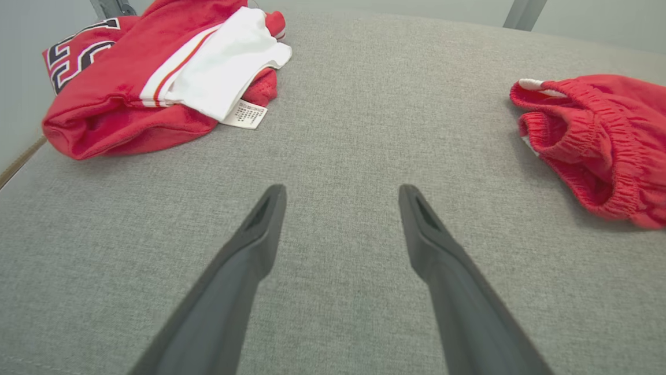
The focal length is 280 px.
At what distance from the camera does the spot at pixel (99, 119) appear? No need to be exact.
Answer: approximately 19 centimetres
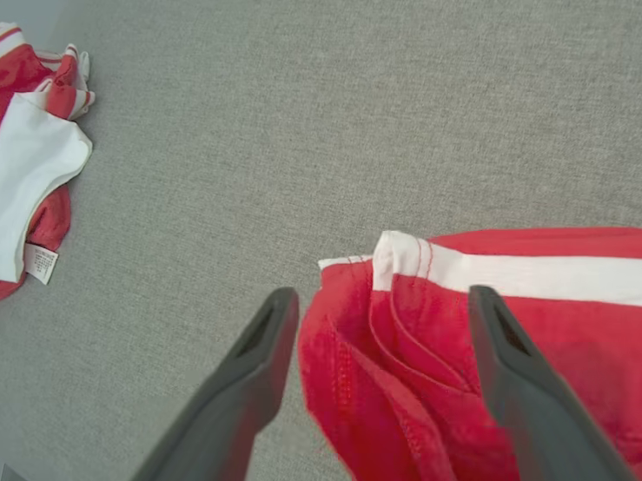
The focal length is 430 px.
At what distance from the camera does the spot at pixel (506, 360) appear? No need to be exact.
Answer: approximately 8 centimetres
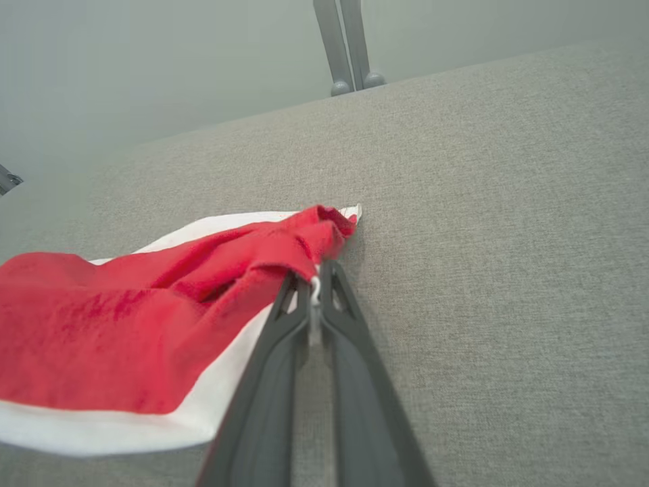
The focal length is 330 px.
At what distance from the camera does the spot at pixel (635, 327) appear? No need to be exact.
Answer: approximately 18 centimetres
